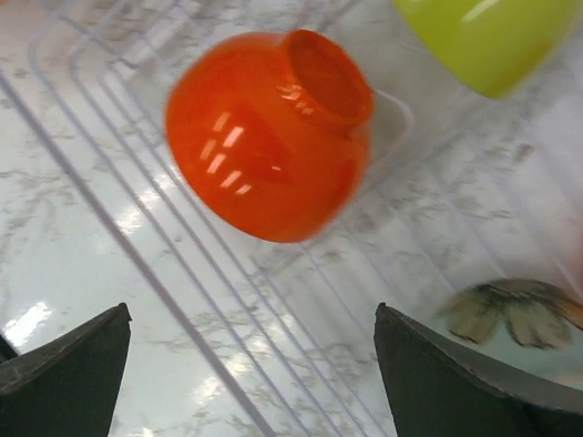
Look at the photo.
Q: open gripper how much for the orange bowl seen at (266, 119)?
(A) 10 cm
(B) 18 cm
(C) 5 cm
A: (A) 10 cm
Q: Who's farther from the camera here, the lime green bowl seen at (491, 37) or the dish rack?
(A) the dish rack
(B) the lime green bowl
A: (A) the dish rack
